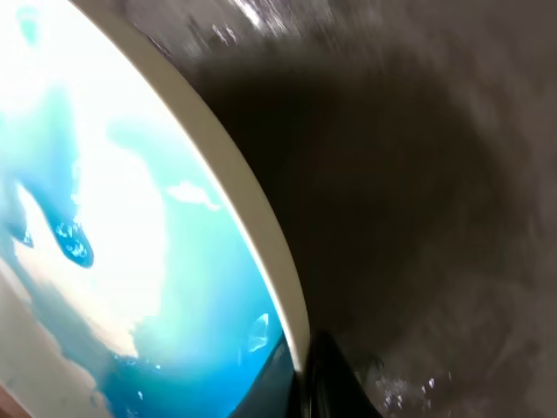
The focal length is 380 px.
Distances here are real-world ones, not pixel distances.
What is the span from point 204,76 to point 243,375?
4.05 inches

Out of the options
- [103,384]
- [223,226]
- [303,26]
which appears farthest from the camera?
[103,384]

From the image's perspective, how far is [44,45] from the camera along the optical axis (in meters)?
0.104

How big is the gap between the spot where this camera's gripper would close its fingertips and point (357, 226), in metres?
0.043

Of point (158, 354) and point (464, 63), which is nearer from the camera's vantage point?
point (464, 63)

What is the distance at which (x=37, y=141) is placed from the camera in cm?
12.7

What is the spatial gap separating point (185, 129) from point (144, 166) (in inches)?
1.42

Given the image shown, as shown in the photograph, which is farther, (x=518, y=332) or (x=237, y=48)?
(x=237, y=48)

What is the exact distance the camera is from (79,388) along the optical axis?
0.169m

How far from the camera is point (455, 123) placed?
0.099 meters

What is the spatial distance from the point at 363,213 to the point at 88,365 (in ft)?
0.435

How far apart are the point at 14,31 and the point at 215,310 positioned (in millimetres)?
95

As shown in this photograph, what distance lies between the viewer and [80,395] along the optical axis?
6.67 inches

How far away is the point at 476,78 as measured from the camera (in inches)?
3.68

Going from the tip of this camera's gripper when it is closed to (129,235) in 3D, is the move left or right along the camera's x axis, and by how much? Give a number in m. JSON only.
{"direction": "left", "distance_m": 0.052}

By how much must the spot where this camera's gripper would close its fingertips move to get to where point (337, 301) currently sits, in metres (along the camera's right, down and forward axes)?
(0.014, -0.002, 0.037)

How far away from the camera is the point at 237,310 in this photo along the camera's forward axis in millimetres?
100

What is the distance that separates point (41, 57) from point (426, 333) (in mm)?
139

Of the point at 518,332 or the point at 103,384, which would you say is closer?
the point at 518,332

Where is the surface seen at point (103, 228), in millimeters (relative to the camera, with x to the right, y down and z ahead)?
(-56, 6, 125)

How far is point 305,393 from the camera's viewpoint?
72mm

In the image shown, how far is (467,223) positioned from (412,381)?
58 mm

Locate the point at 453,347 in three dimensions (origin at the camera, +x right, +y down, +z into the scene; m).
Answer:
(0.055, 0.043, 0.113)

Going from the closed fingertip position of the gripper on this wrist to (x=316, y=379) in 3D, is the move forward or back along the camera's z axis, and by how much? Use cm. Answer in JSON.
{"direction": "back", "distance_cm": 2.4}

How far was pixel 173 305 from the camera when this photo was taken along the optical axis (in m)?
0.117

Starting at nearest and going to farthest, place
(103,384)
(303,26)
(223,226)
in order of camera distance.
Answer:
1. (223,226)
2. (303,26)
3. (103,384)

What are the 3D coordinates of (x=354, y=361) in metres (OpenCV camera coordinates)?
(0.028, 0.055, 0.134)
